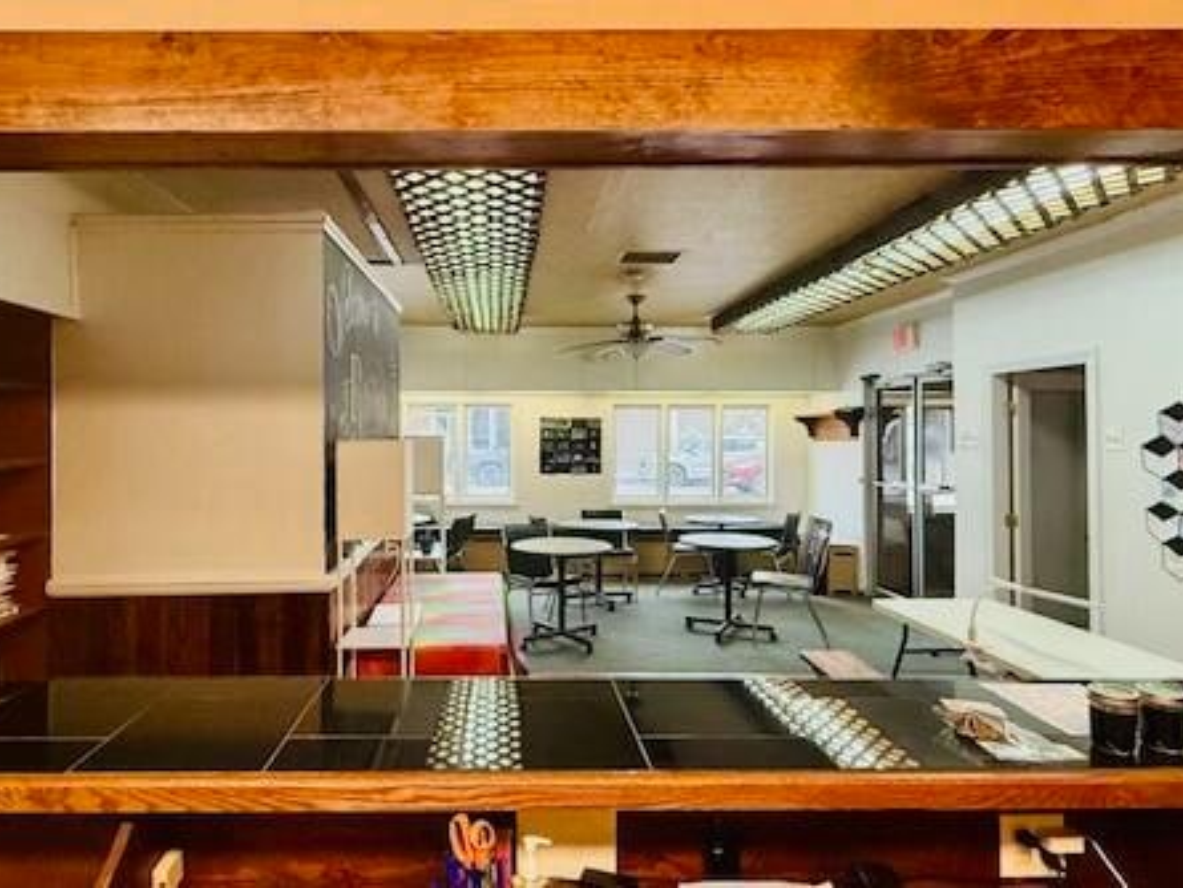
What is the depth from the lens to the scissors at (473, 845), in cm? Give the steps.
Edges: (467, 813), (467, 869)
True size parallel to the image plane ≈ 7.9 cm
Size in pixels = 869 - 813 = 56 px
Focal length ≈ 890 px
Depth = focal length · true size / size in pixels = 890 · 7.9 / 56 = 125.6 cm
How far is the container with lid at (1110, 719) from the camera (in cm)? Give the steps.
Edges: (1113, 684), (1113, 765)
True size parallel to the image plane ≈ 12.6 cm
Size in pixels = 765 - 684 = 81 px
Depth = focal length · true size / size in pixels = 890 · 12.6 / 81 = 138.4 cm
